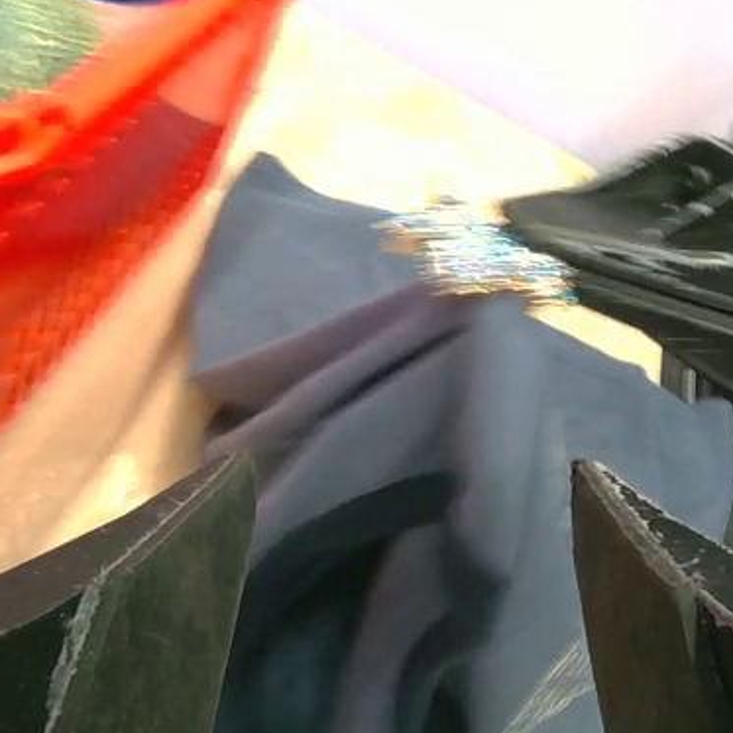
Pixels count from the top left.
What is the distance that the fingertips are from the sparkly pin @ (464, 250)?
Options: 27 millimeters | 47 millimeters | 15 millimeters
47 millimeters
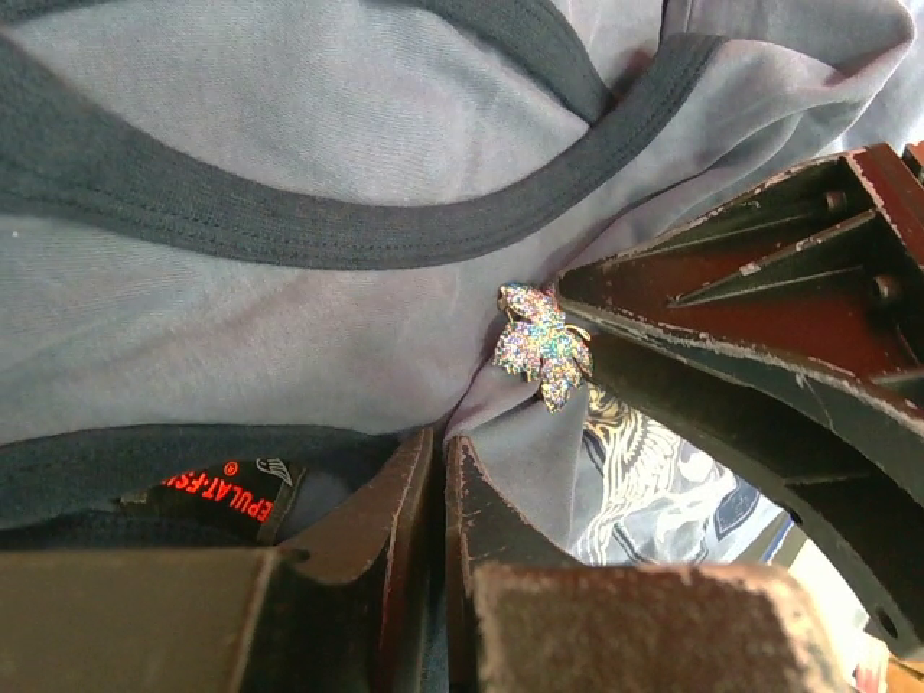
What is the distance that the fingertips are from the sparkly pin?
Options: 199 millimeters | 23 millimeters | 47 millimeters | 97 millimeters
47 millimeters
